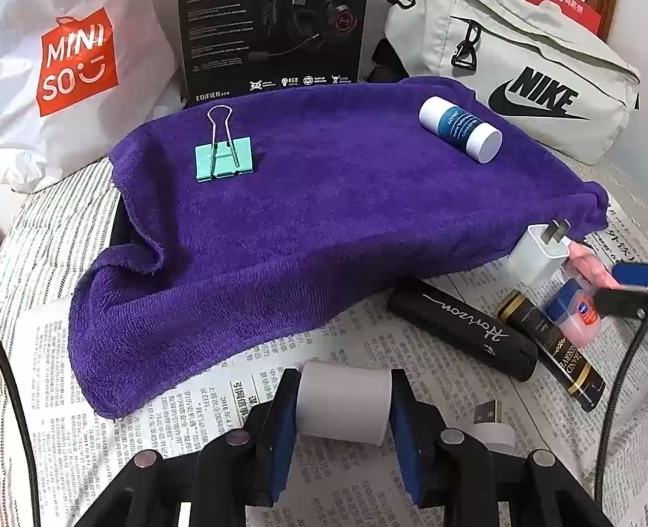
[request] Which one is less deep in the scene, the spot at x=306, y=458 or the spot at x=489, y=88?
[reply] The nearer one is the spot at x=306, y=458.
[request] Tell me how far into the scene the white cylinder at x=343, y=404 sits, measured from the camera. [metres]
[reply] Approximately 0.093 metres.
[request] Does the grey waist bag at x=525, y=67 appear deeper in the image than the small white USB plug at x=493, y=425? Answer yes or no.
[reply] Yes
